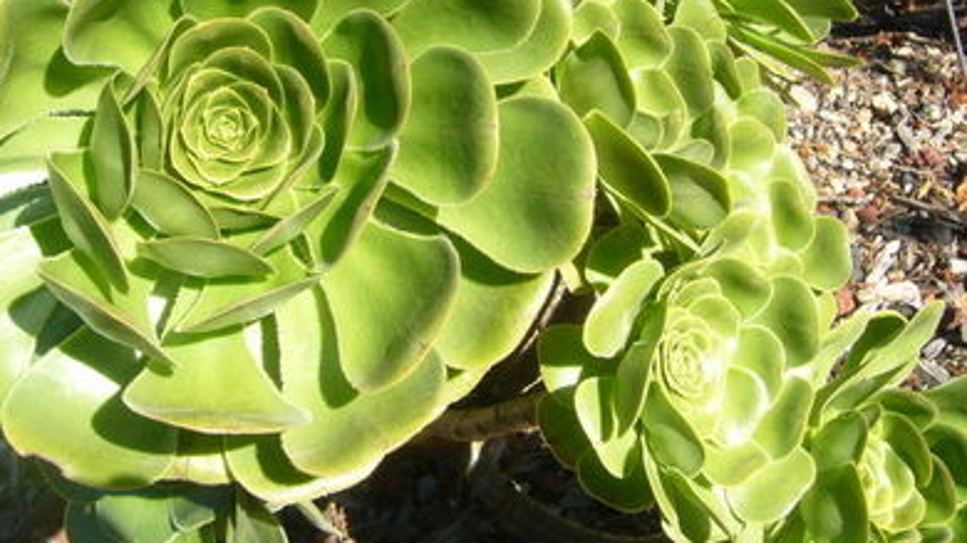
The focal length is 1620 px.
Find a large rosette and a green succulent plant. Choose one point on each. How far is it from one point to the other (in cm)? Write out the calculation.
Large rosette: pixel (209, 147), depth ~ 64.8 cm
Green succulent plant: pixel (690, 392), depth ~ 70.3 cm
Gap across the image ~ 23.0 cm
Depth gap = 70.3 - 64.8 = 5.5 cm
Total distance = sqrt(gap across the image**2 + depth gap**2) = sqrt(23.0**2 + 5.5**2) = 23.6 cm
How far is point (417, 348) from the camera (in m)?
0.611
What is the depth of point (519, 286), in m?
0.643
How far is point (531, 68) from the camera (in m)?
0.653
